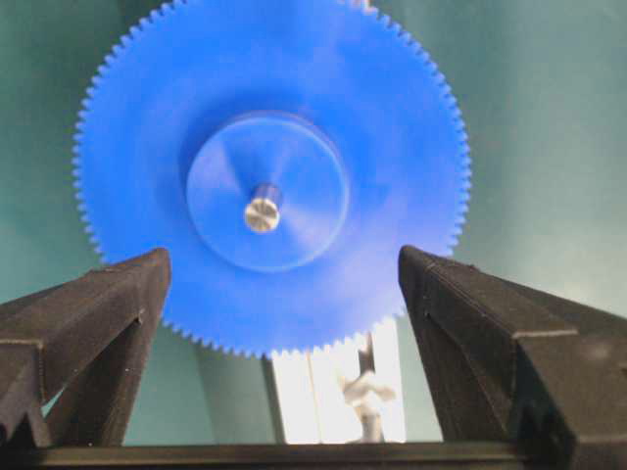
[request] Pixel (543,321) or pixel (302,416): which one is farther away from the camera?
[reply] Pixel (302,416).
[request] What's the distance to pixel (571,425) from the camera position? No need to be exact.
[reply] Approx. 8 cm.
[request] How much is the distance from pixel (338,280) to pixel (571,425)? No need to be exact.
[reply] Approx. 17 cm.
